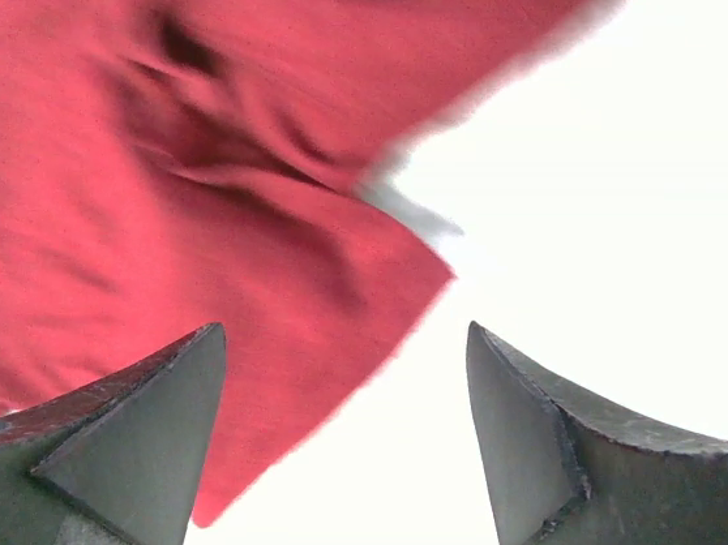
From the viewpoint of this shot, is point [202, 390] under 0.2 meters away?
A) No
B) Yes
B) Yes
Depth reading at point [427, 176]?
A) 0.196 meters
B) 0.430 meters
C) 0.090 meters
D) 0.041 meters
A) 0.196 meters
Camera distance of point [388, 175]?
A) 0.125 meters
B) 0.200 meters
B) 0.200 meters
